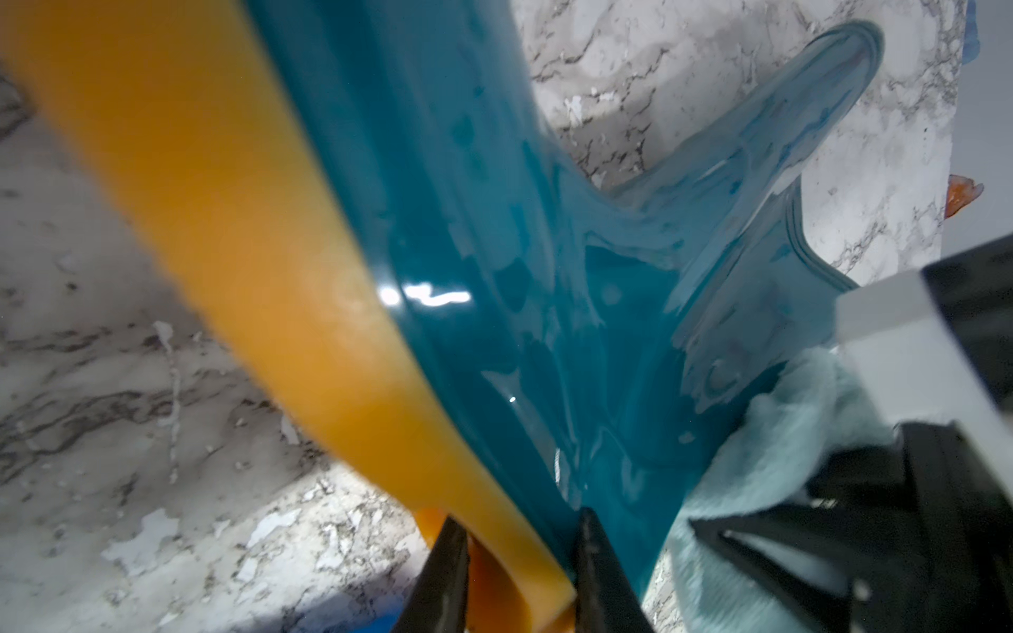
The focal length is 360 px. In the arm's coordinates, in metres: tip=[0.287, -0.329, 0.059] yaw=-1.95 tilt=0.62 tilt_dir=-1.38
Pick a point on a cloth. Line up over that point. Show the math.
Cloth: at (765, 451)
Spot straight below the gripper: (510, 523)
Gap right in the picture ≈ 0.110 m
Gap up in the picture ≈ -0.005 m (as if seen from straight overhead; perspective puts the point's pixel above the landing spot)
Picture right, in the arm's axes = (cos(yaw), sin(yaw)) = (cos(-1.95), sin(-1.95)) = (-0.370, -0.929)
Picture up, in the arm's axes = (-sin(yaw), cos(yaw)) = (0.929, -0.370)
Move = gap right × picture right + gap up × picture up = 0.110 × (-0.370, -0.929) + (-0.005) × (0.929, -0.370) = (-0.045, -0.100) m
Goal = tip + move = (0.287, -0.329) + (-0.045, -0.100) = (0.242, -0.429) m
Length of the move = √((-0.045)² + (-0.100)²) = 0.110 m
Lined up before the move (within 0.02 m)? 0.110 ≥ 0.02, so no
